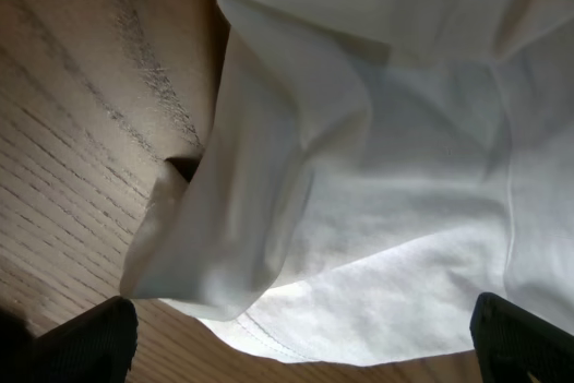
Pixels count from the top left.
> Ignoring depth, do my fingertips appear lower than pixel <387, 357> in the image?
No.
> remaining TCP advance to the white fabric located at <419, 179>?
Counting only the direction the gripper points, the white fabric located at <419, 179> is ahead of the jaw tips by 0.048 metres.
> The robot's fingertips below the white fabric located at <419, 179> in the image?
Yes.
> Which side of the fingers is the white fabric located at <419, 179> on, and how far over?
Relative to the jaws, the side-to-side position of the white fabric located at <419, 179> is 0.046 metres to the right.
